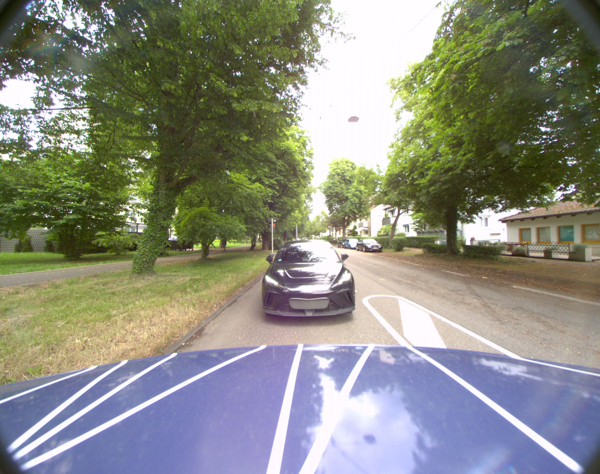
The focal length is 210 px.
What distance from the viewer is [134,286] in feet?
20.1

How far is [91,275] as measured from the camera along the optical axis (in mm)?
8138

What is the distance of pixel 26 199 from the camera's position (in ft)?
32.9

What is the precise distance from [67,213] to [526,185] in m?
25.2

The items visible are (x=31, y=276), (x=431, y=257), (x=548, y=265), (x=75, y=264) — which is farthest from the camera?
(x=431, y=257)

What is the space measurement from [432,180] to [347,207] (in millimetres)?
26432

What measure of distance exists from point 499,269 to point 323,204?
106ft

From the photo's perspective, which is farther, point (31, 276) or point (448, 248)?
point (448, 248)

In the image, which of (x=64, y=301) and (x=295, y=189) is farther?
(x=295, y=189)

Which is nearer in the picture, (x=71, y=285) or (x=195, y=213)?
(x=71, y=285)

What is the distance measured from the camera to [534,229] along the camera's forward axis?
15379mm

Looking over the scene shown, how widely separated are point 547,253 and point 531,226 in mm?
4447

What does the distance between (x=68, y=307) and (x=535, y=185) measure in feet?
56.7

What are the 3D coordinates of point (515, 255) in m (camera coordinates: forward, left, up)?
(13.97, -14.19, -1.05)

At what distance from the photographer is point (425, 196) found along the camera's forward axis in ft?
35.6

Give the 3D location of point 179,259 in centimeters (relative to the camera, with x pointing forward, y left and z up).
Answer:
(1451, 840, -138)

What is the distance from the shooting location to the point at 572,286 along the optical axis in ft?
22.1

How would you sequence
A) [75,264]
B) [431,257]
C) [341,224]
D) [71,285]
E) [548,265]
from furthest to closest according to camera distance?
[341,224], [431,257], [75,264], [548,265], [71,285]

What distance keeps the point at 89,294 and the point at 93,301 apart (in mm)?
920

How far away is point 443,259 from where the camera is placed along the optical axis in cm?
1338

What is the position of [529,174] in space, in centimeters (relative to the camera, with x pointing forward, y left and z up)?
(1107, -1199, 338)

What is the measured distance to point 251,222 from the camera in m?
15.4

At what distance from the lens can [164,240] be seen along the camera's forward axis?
6.46m
